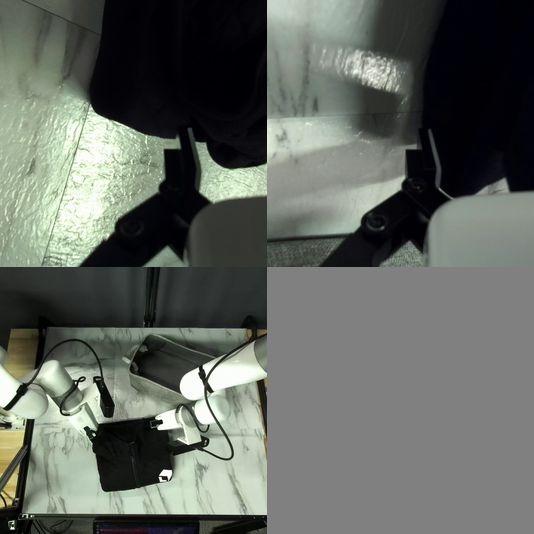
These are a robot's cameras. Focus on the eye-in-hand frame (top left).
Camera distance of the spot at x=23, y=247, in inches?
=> Around 8.6 in.
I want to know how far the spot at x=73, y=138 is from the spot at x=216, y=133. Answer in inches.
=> approx 4.4 in
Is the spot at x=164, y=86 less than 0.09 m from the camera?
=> no
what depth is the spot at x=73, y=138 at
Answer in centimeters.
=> It's 21.4 cm away.
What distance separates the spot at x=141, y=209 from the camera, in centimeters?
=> 9.8 cm.
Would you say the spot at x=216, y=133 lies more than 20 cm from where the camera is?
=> no
